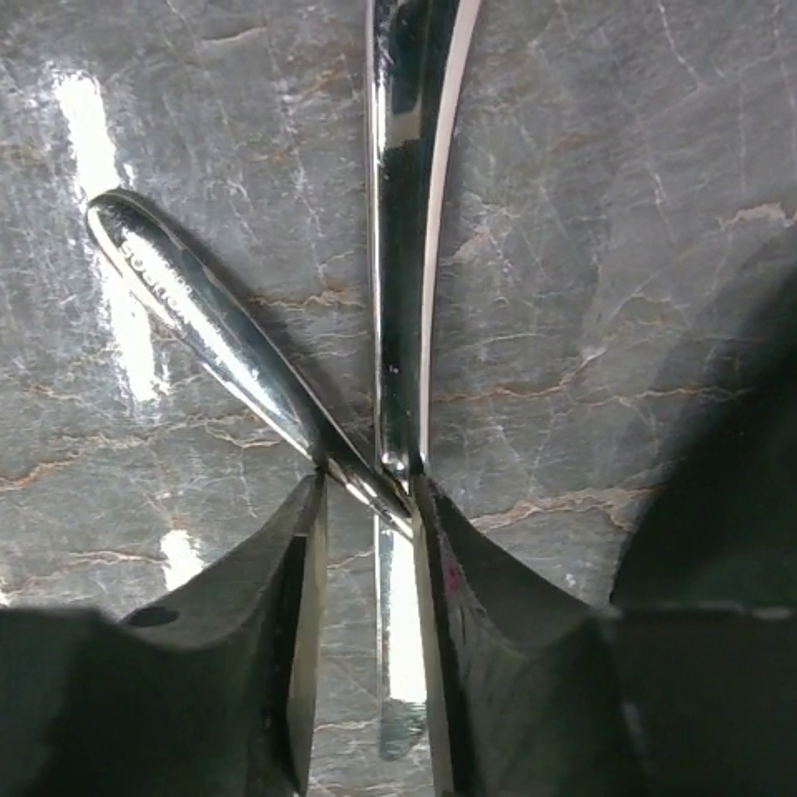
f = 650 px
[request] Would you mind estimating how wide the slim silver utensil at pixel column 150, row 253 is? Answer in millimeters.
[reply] Approximately 14 millimeters.
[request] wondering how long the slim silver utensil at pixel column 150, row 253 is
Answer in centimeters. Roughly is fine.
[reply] It measures roughly 9 centimeters.
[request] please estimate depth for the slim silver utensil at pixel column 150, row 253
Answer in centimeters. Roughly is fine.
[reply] Depth: 13 centimeters.
